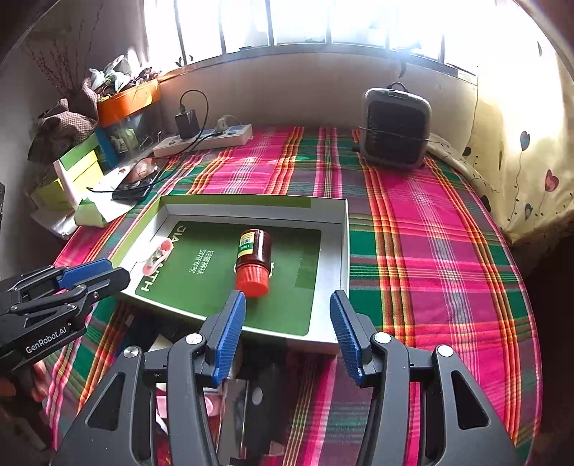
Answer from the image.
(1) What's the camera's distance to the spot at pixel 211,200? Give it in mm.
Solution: About 253 mm from the camera.
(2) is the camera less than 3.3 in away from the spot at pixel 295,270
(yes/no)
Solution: no
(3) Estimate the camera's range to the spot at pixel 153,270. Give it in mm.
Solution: Somewhere near 208 mm.
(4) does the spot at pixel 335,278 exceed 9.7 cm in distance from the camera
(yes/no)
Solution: yes
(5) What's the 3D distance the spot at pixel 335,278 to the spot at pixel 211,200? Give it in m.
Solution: Looks like 0.169 m.
